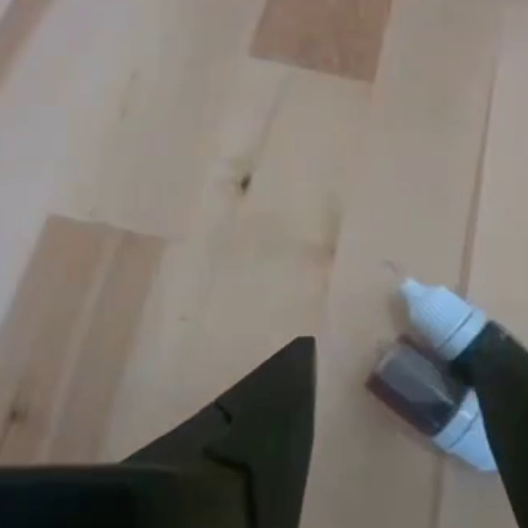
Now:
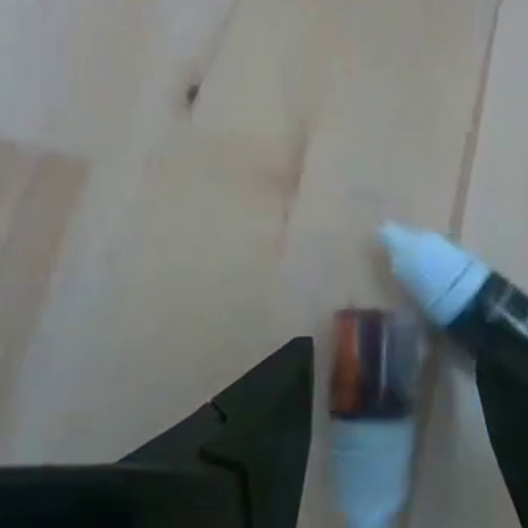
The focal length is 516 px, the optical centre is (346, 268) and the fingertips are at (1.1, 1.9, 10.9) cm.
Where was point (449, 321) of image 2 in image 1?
[455, 357]
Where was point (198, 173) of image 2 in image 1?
[253, 248]
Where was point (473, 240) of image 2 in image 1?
[477, 296]
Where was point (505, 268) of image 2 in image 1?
[501, 316]
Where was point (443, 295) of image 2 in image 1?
[450, 337]
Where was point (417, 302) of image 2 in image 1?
[429, 341]
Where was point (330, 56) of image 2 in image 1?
[355, 150]
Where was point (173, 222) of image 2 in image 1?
[234, 289]
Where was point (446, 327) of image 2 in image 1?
[452, 362]
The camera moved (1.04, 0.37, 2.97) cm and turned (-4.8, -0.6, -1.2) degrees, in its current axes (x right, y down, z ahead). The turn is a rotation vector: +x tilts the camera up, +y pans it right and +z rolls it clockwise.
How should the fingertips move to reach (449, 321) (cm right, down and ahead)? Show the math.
Match in image 1: (455, 357)
Lens distortion: small
With the camera's turn undone = (455, 357) rotated by (4.8, 0.6, 1.2) degrees = (458, 315)
Disparity in x = 458 - 449 = 9 px, too small to triangulate
Estimated depth: about 11.4 cm
Right of the camera = (x - centre x) * depth / focal length = (449 - 346) * 11.4 / 516 = 2.3 cm
Down from the camera = (y - centre y) * depth / focal length = (321 - 268) * 11.4 / 516 = 1.2 cm
Offset = (right, down, depth) - fingertips = (2.3, 1.2, 11.4) - (1.1, 1.9, 10.9) = (1.2, -0.7, 0.5) cm
Between the fingers? maybe
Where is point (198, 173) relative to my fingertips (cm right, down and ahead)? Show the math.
Match in image 1: (253, 248)
Lens distortion: small
With the camera's turn undone = (253, 248) rotated by (4.8, 0.6, 1.2) degrees = (259, 203)
Disparity in x = 259 - 198 = 61 px
Pixels from centre = 259 - 346 = -87 px
Depth = (focal length * move right - pixels from centre * move ahead) / disparity = (516 * 1.04 - (-87) * 2.97) / 61 = (536.64 - (-258.39)) / 61 = 795.03 / 61 = 13.0 cm
Right of the camera = (x - centre x) * depth / focal length = (198 - 346) * 13.0 / 516 = -3.7 cm
Down from the camera = (y - centre y) * depth / focal length = (173 - 268) * 13.0 / 516 = -2.4 cm
Offset = (right, down, depth) - fingertips = (-3.7, -2.4, 13.0) - (1.1, 1.9, 10.9) = (-4.8, -4.3, 2.1) cm
Between the fingers? no
